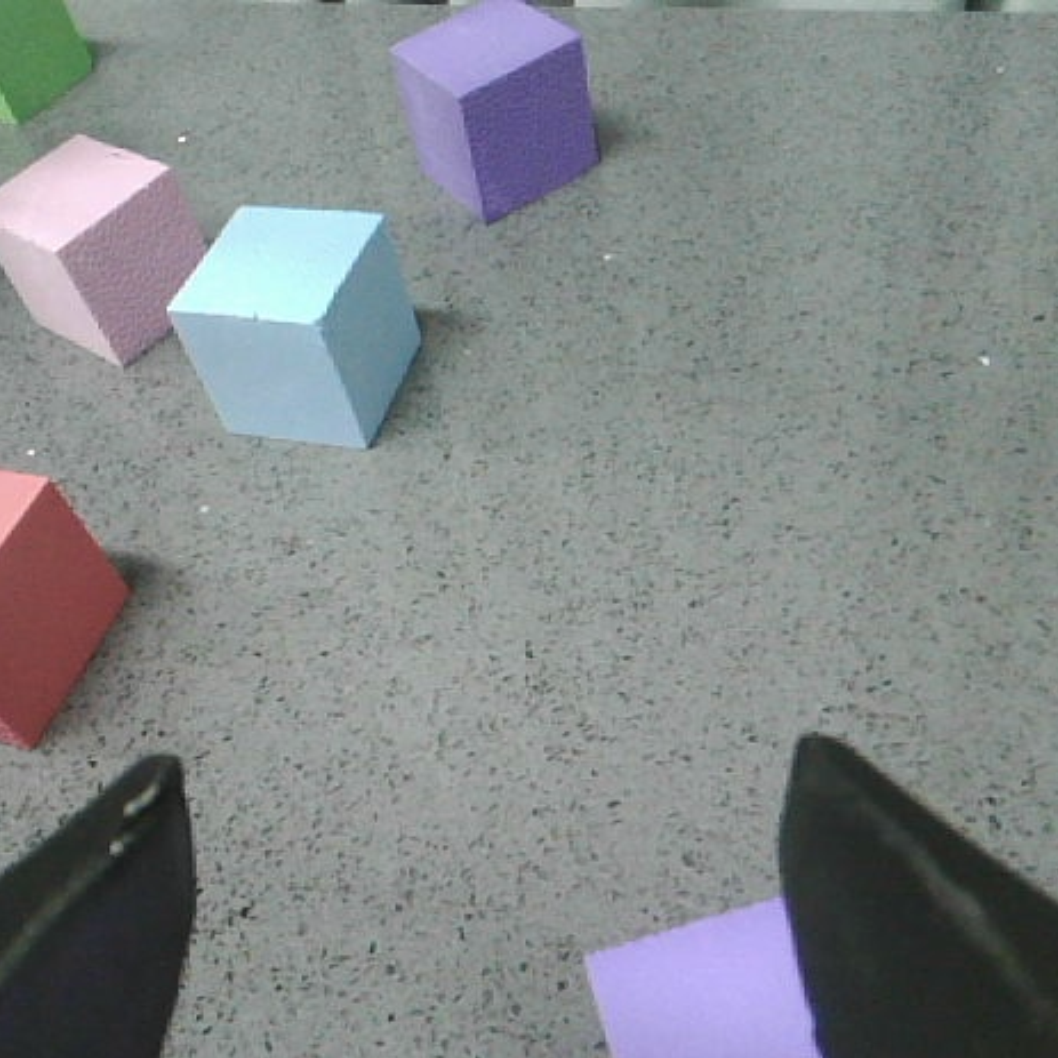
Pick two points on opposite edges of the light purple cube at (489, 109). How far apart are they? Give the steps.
Physical size ≈ 8.2 cm
Opposite edges: (416, 144), (585, 64)
Size in the image = √((585 − 416)² + (144 − 64)²) = 187 px
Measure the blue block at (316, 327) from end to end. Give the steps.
Physical size ≈ 9.2 cm
Opposite edges: (174, 320), (418, 332)
Size in the image = √((418 − 174)² + (332 − 320)²) = 244 px
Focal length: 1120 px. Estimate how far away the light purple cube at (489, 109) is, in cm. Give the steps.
Distance = focal length × physical size ÷ size in the image = 1120 × 8.2 ÷ 187 = 49.1 cm
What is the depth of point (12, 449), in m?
0.45
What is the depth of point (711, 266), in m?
0.44
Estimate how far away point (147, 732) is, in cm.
34.9
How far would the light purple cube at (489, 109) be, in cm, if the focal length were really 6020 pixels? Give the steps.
Distance = focal length × physical size ÷ size in the image = 6020 × 8.2 ÷ 187 = 264.0 cm
